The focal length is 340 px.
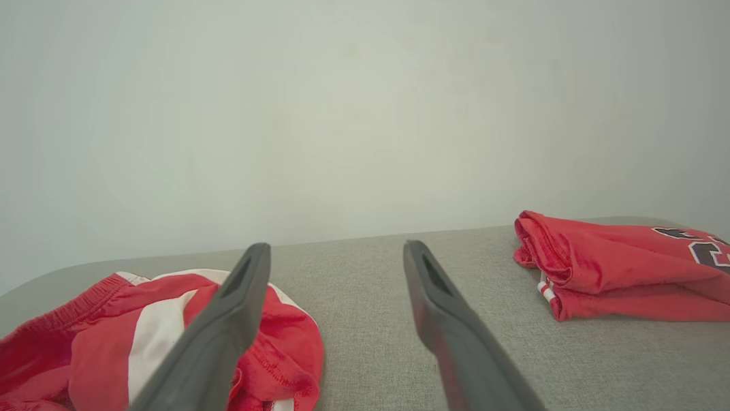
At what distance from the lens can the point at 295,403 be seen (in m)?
0.203

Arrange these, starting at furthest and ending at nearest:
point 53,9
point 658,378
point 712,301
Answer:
point 53,9 > point 712,301 > point 658,378

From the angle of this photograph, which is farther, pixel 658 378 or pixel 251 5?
pixel 251 5

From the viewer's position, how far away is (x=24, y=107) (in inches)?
25.61

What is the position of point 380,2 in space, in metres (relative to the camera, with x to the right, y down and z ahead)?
(0.023, -0.313, 0.547)

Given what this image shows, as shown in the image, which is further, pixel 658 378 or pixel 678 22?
pixel 678 22

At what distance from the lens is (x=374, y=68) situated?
575mm

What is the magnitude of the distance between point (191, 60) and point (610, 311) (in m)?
0.692

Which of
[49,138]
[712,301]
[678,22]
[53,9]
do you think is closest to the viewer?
[712,301]

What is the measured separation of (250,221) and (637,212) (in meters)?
0.724

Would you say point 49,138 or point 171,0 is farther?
point 49,138

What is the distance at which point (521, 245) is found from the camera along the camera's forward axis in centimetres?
40.2

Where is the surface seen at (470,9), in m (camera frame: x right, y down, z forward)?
(0.158, -0.296, 0.540)

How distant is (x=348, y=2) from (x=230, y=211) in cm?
43.0

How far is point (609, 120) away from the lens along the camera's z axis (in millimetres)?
566

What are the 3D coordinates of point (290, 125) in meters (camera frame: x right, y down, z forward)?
(-0.135, -0.145, 0.612)

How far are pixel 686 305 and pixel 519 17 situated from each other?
458 millimetres

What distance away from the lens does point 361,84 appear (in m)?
0.584

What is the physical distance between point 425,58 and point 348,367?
492 mm

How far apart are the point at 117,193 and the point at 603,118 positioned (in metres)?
0.933

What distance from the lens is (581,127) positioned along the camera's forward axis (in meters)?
0.573

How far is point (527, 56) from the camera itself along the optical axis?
0.552 meters

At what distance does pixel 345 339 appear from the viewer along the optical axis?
277 mm
